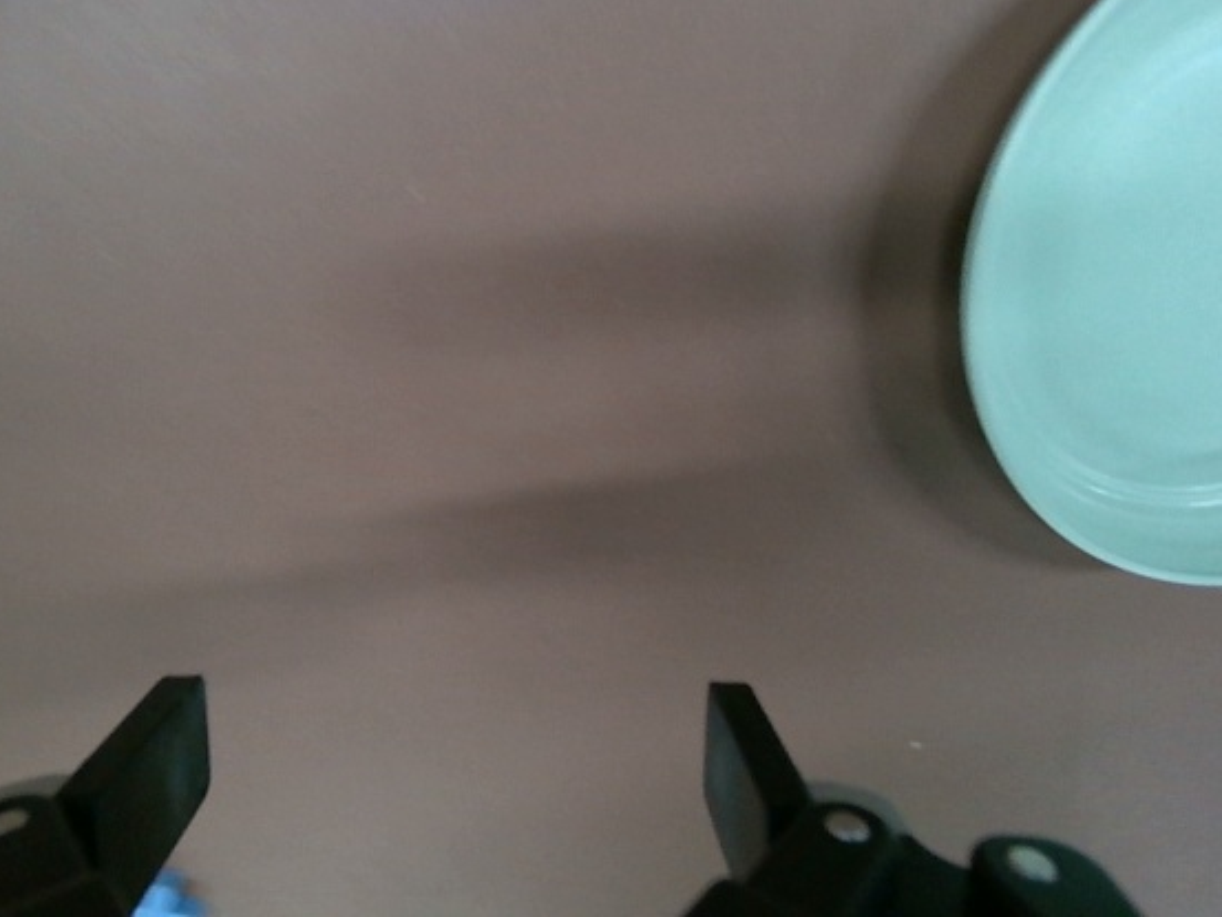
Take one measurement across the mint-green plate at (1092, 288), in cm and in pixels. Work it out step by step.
Actual size ≈ 15.4 cm
Opposite edges: (1092, 12), (1092, 553)
Apparent size = 553 - 12 = 541 px
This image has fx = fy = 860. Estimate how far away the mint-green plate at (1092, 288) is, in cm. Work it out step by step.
Distance from the camera = focal length * actual size / apparent size = 860 * 15.4 / 541 = 24.5 cm
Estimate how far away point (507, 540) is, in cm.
27.2
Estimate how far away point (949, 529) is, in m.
0.28
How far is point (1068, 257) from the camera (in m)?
0.24
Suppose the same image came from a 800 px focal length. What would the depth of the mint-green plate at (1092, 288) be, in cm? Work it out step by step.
Distance from the camera = focal length * actual size / apparent size = 800 * 15.4 / 541 = 22.8 cm
